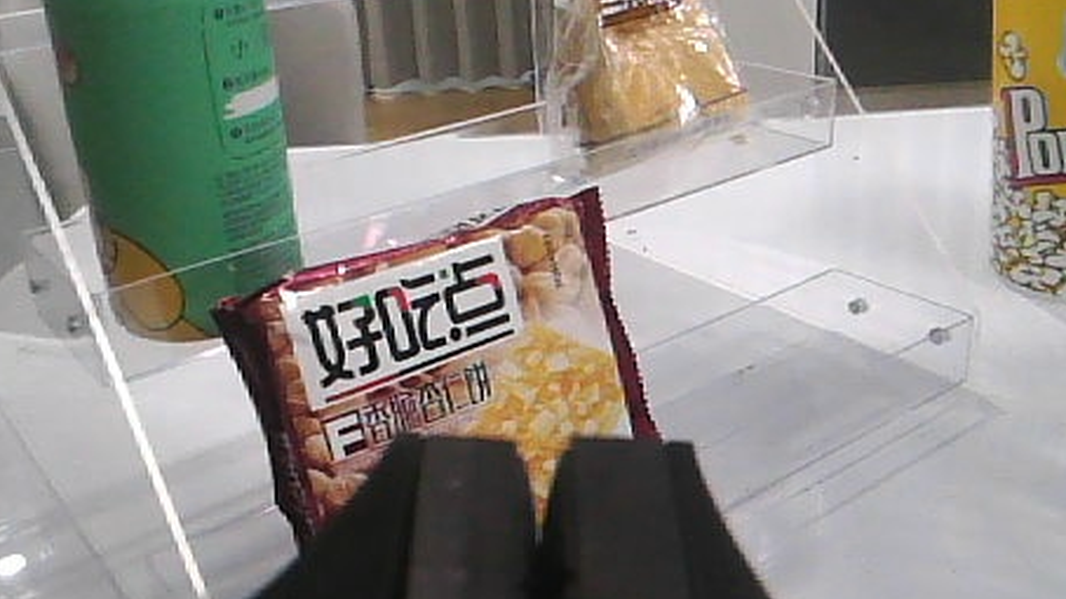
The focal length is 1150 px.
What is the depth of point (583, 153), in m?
0.474
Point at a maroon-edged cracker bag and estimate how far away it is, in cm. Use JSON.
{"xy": [437, 358], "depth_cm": 37.1}
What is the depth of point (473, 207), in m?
0.417
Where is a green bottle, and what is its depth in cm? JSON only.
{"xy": [170, 55], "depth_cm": 34.7}
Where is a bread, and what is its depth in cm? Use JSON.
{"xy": [649, 55], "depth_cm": 48.7}
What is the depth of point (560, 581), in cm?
9.1
